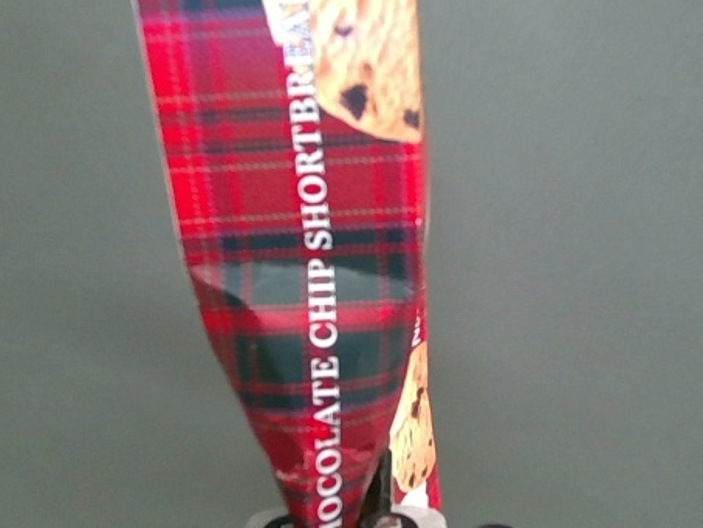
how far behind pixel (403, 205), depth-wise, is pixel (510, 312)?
Around 20.3 cm

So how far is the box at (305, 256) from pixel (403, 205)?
Around 1.7 cm

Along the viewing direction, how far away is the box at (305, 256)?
Around 9.2 cm

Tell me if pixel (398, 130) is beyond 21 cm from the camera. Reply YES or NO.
NO

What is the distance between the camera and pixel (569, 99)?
Around 27.5 cm

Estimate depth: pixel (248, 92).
Around 8.8 cm

